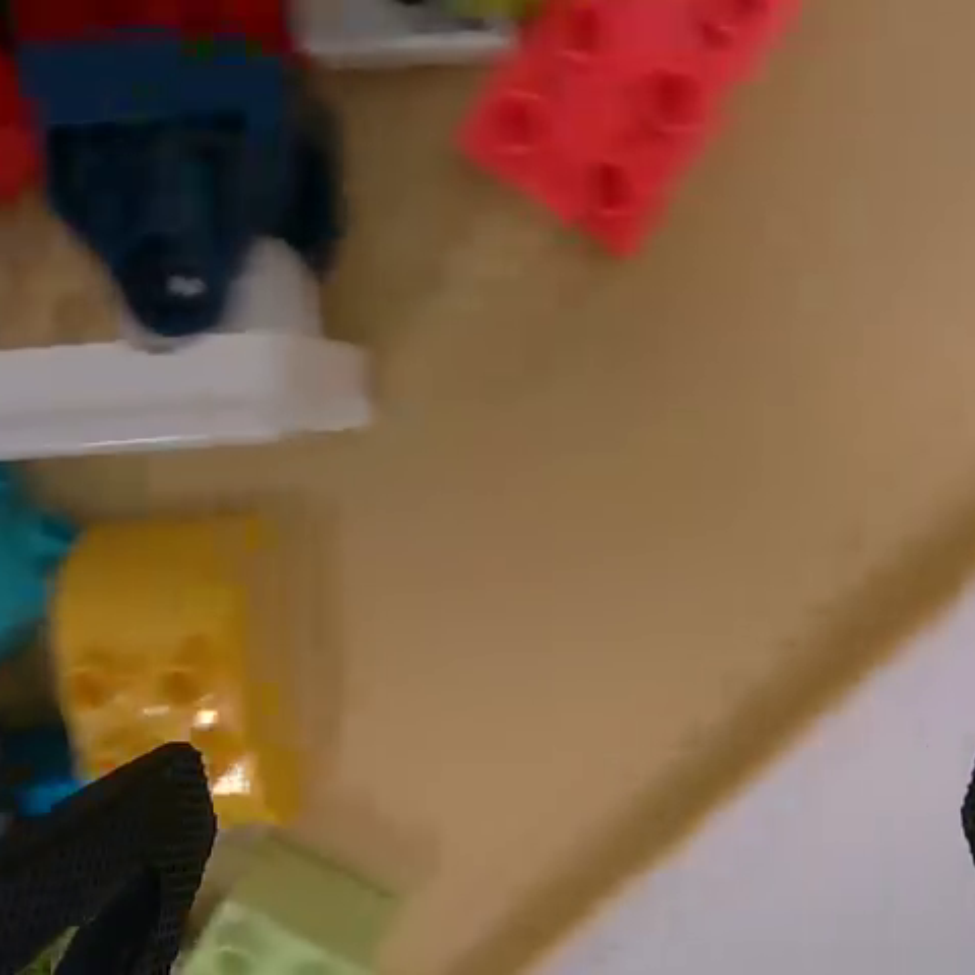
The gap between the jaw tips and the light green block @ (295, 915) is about 10 centimeters.
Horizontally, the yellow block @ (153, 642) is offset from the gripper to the left.
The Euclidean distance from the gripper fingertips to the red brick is 10 centimeters.
